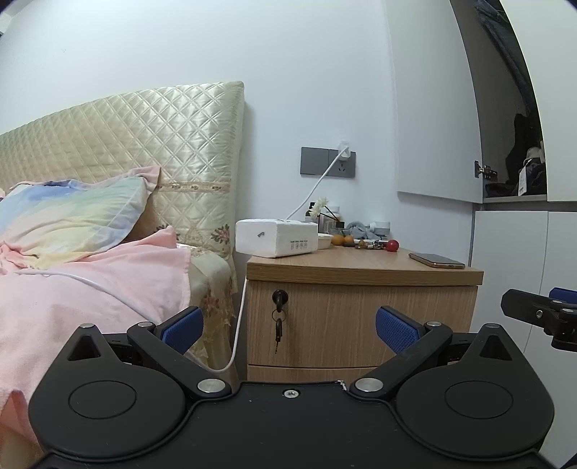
- Which has the lower depth value, the spot at pixel (375, 40) or the spot at pixel (267, 225)?
A: the spot at pixel (375, 40)
B: the spot at pixel (267, 225)
- B
- Estimate the distance between the camera and the spot at pixel (479, 435).
A: 3.4 centimeters
B: 1.6 centimeters
- A
- the depth at the spot at pixel (122, 111)?
A: 41.3 centimeters
B: 26.9 centimeters
C: 63.4 centimeters
D: 97.4 centimeters
- C
- Let me know how far beyond the spot at pixel (99, 340) the spot at pixel (213, 219) sits along the viewing direction.
A: 128.7 centimeters
B: 60.0 centimeters
- B
- How much distance separates the camera from the spot at pixel (459, 95)?
A: 247.1 centimeters
B: 451.7 centimeters
C: 135.2 centimeters
D: 73.9 centimeters
- D
